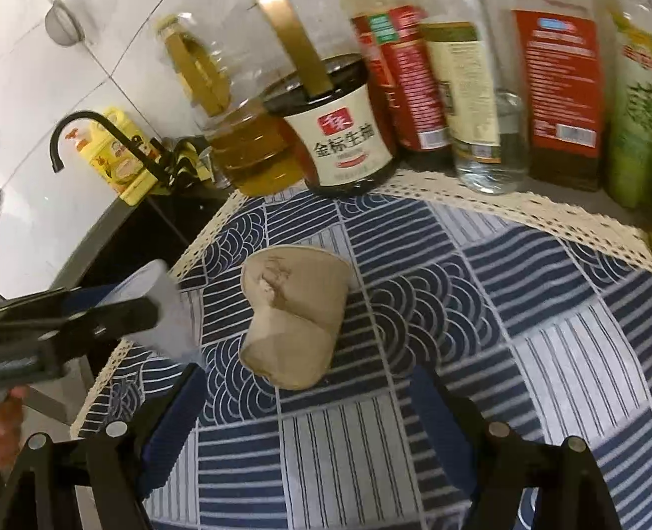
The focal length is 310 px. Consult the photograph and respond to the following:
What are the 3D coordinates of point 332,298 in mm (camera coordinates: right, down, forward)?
(4, 20, 186)

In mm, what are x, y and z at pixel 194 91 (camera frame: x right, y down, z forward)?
(-122, -170, 241)

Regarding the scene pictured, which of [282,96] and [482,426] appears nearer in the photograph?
[482,426]

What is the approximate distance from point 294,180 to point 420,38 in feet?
0.69

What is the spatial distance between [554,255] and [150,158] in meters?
0.71

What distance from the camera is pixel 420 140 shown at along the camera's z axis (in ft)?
0.78

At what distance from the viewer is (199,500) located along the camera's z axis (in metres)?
0.15

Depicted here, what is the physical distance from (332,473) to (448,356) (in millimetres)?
92

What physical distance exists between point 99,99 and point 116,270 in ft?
1.48

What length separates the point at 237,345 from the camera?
227mm

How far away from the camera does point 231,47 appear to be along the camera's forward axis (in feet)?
0.77

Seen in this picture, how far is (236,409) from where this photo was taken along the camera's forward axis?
190 mm

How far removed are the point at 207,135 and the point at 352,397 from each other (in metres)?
0.30

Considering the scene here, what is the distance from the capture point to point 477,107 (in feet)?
0.53

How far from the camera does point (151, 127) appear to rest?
614mm

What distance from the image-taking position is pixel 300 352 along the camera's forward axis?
160 mm

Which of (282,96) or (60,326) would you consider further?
(282,96)

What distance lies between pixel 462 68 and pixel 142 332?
249 mm

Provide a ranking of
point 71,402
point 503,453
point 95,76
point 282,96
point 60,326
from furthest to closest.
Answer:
1. point 95,76
2. point 71,402
3. point 282,96
4. point 60,326
5. point 503,453

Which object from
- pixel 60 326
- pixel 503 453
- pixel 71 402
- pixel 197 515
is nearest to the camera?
pixel 503 453

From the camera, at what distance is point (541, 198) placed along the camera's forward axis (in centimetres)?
19.3

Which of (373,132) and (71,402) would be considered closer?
(373,132)

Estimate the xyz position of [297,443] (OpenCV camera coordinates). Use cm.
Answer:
(-1.6, 10.5, 15.9)
